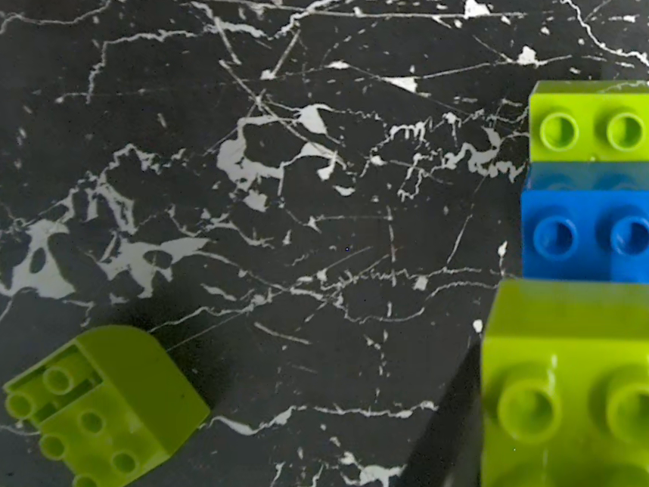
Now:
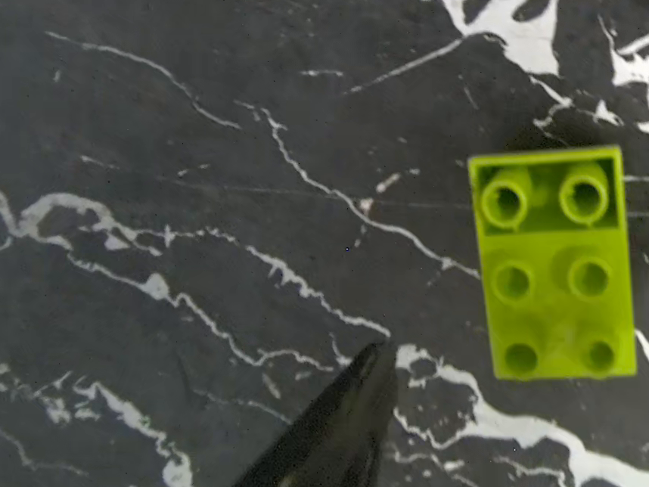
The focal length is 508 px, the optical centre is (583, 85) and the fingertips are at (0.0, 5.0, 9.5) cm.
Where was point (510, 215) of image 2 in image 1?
[28, 410]
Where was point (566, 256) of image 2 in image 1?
[73, 416]
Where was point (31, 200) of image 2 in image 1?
out of view
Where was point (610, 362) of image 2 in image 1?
[134, 463]
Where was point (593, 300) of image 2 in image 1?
[100, 433]
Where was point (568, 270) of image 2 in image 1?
[77, 424]
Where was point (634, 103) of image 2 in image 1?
[128, 285]
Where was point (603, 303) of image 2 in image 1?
[106, 432]
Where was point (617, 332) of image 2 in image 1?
[126, 443]
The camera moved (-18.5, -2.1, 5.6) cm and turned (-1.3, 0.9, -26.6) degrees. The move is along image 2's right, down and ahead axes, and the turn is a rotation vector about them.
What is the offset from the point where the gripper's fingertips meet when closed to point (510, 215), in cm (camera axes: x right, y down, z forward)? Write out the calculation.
Match in image 1: (28, 410)
Lens distortion: small
With the camera's turn undone = (28, 410) rotated by (1.3, -0.9, 26.6) degrees = (-71, 115)
Disparity in x = -71 − 510 = -581 px
Pixels from centre = -71 − 583 = -654 px
Depth = (focal length × move right − pixels from centre × move ahead) ÷ disparity = (508 × (-18.5) − (-654) × 5.6) ÷ (-581) = (-9398 − (-3662.4)) ÷ (-581) = -5735.6 ÷ (-581) = 9.9 cm
Right of the camera = (x − centre x) × depth ÷ focal length = (510 − 583) × 9.9 ÷ 508 = -1.4 cm
Down from the camera = (y − centre y) × depth ÷ focal length = (215 − 85) × 9.9 ÷ 508 = 2.5 cm
From the fingertips = (right, down, depth) − fingertips = (-1.4, 2.5, 9.9) − (0.0, 5.0, 9.5) = (-1.4, -2.5, 0.4) cm
Between the fingers? no
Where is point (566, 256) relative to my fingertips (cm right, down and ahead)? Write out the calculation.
Match in image 1: (73, 416)
Lens distortion: small
With the camera's turn undone = (73, 416) rotated by (1.3, -0.9, 26.6) degrees = (-32, 140)
Disparity in x = -32 − 566 = -598 px
Pixels from centre = -32 − 583 = -615 px
Depth = (focal length × move right − pixels from centre × move ahead) ÷ disparity = (508 × (-18.5) − (-615) × 5.6) ÷ (-598) = (-9398 − (-3444)) ÷ (-598) = -5954 ÷ (-598) = 10.0 cm
Right of the camera ≈ -0.3 cm
Down from the camera ≈ 3.1 cm
From the fingertips = (right, down, depth) − fingertips = (-0.3, 3.1, 10.0) − (0.0, 5.0, 9.5) = (-0.3, -1.9, 0.5) cm
Between the fingers? maybe
